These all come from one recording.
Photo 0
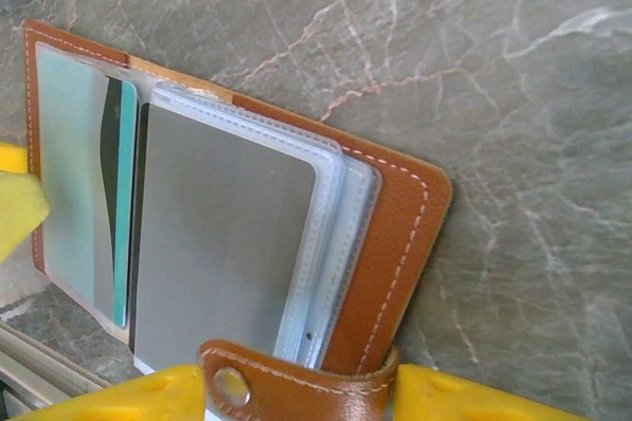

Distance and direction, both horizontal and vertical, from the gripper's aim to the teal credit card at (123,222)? left 2.2 inches / up 0.7 inches
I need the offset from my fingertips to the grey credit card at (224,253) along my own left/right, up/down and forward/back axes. left 0.7 inches / up 0.8 inches / forward 0.9 inches
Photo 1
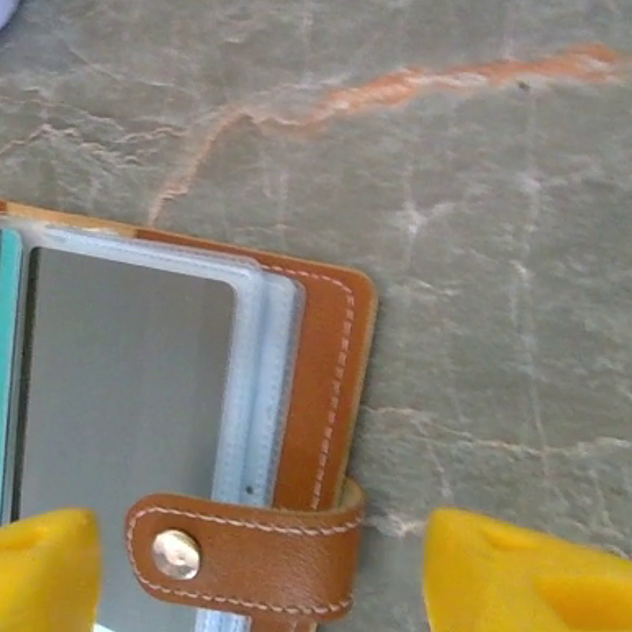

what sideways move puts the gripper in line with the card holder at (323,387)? right 0.5 inches
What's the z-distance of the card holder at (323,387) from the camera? 4.8 inches
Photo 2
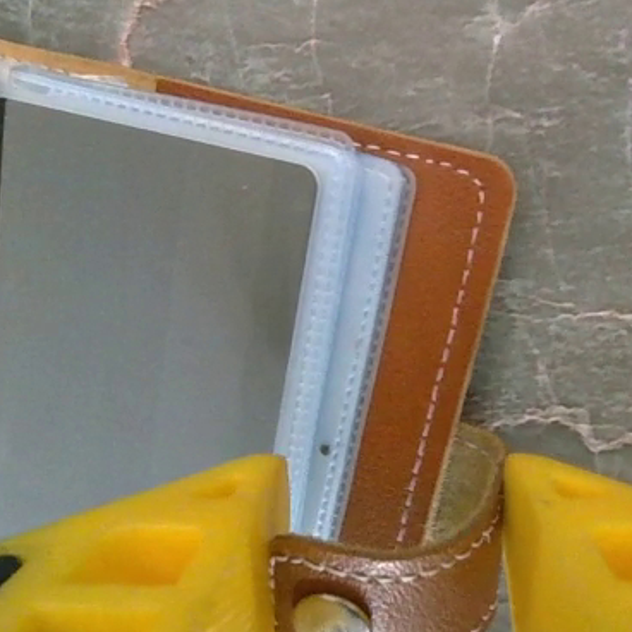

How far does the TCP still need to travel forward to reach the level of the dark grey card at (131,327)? 0.7 inches
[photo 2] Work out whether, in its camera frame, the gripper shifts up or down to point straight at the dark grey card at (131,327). up
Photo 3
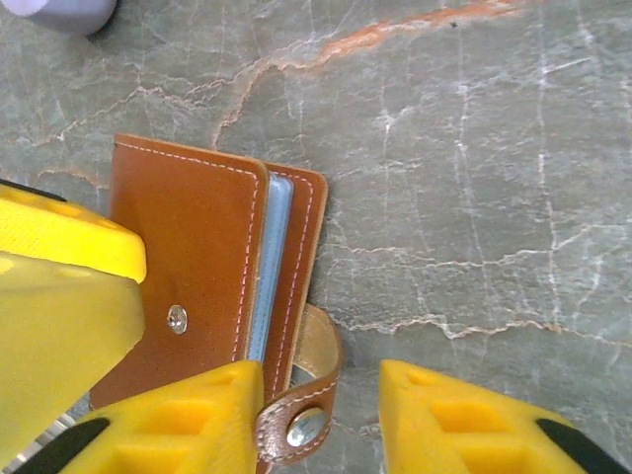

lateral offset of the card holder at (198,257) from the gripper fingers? left 1.4 inches
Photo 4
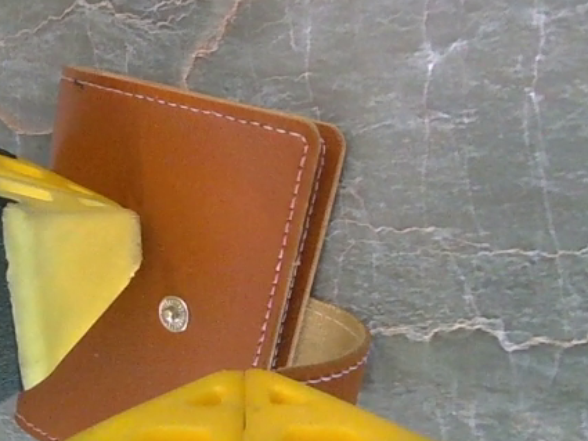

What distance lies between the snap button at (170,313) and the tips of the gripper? 1.7 inches
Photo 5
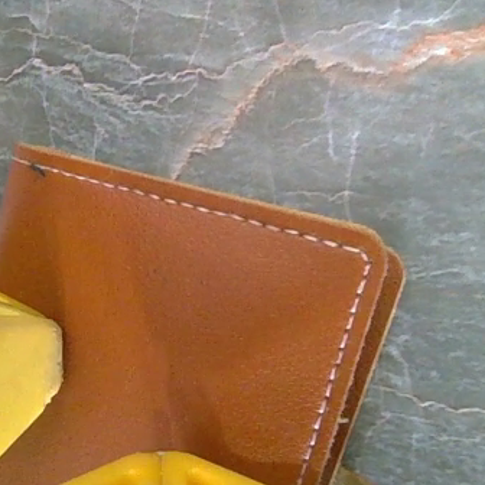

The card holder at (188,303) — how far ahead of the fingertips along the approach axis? 0.6 inches
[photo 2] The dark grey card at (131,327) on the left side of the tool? yes
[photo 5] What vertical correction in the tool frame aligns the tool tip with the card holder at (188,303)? up 1.0 inches
